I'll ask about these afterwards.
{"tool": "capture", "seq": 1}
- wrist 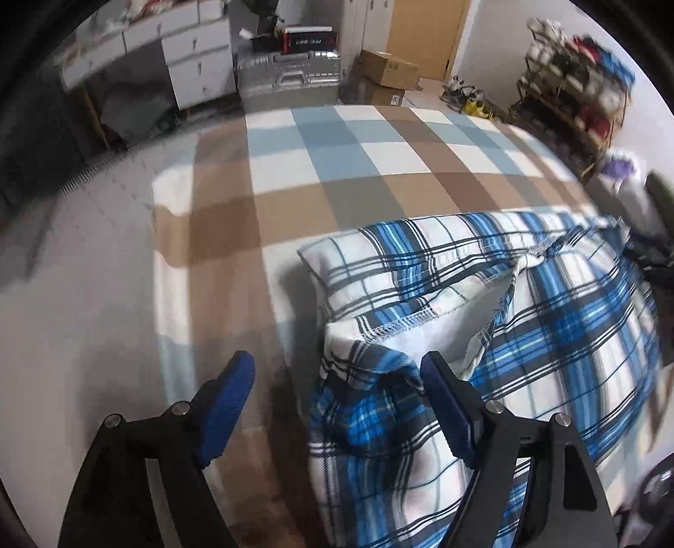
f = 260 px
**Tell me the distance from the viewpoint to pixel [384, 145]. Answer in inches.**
About 11.1 in.

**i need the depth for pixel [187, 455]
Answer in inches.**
About 1.8 in.

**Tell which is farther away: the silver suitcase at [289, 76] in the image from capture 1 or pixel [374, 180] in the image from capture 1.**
The silver suitcase at [289, 76] in the image from capture 1.

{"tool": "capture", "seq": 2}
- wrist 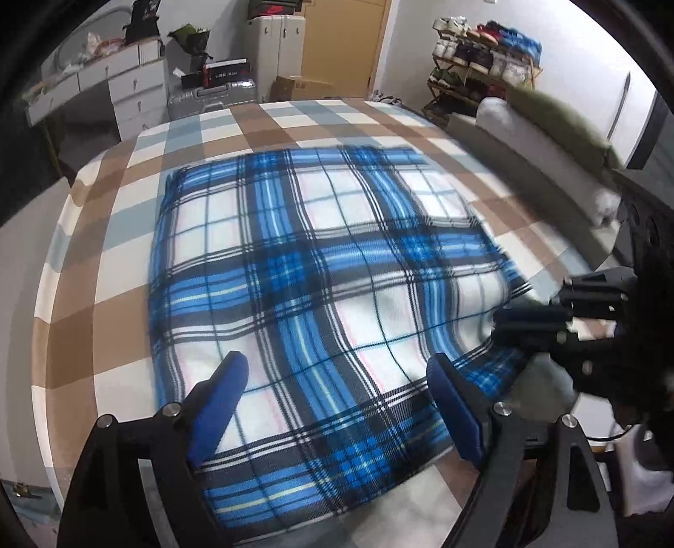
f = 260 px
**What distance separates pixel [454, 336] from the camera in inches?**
About 6.0 in.

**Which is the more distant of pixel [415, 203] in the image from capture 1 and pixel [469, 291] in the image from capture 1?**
Pixel [415, 203] in the image from capture 1.

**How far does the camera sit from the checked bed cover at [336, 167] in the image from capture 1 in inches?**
About 10.0 in.

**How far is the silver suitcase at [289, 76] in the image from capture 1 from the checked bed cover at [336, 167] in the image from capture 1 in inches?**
About 43.0 in.

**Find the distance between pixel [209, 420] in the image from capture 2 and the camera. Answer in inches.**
About 2.8 in.

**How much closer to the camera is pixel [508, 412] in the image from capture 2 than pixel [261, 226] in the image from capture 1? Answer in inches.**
6.0 in.

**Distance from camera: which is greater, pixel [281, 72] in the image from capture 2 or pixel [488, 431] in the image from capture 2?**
Pixel [281, 72] in the image from capture 2.

